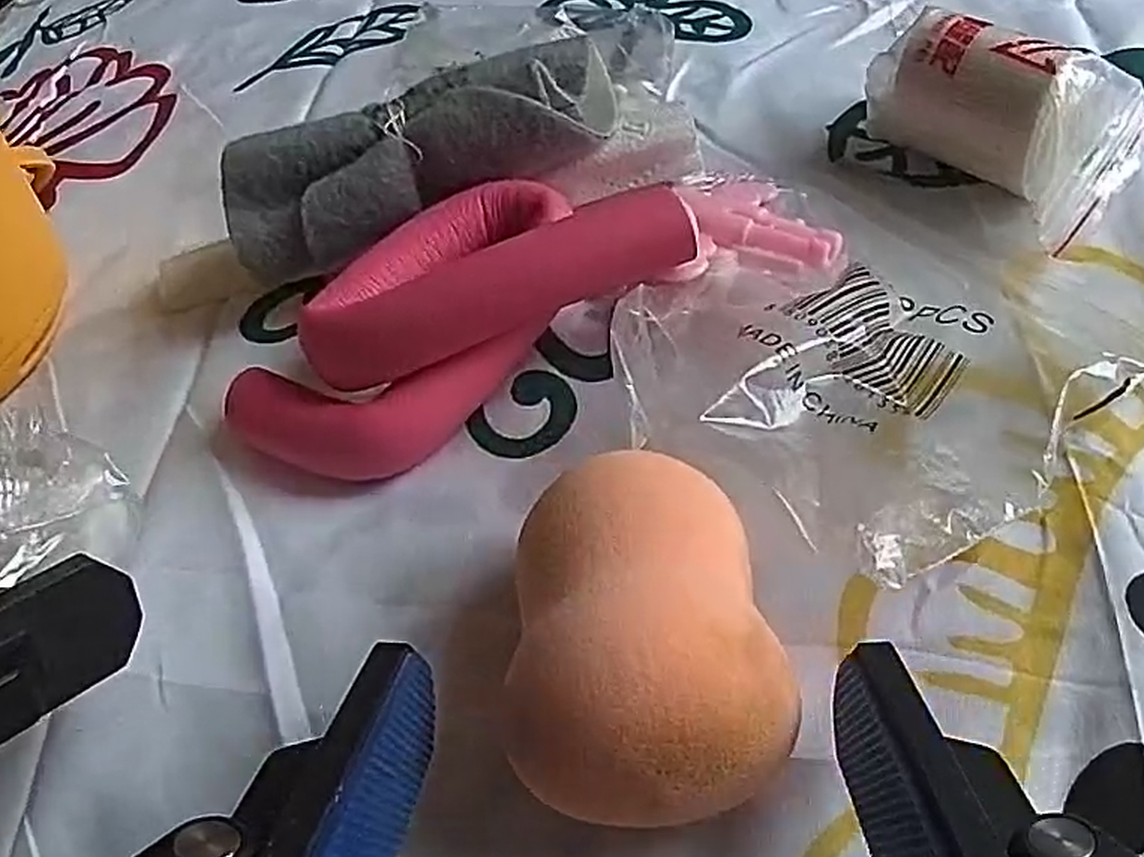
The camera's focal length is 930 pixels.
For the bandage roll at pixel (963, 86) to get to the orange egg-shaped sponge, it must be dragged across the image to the left.
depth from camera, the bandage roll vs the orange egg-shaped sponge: farther
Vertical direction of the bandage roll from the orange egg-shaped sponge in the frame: up
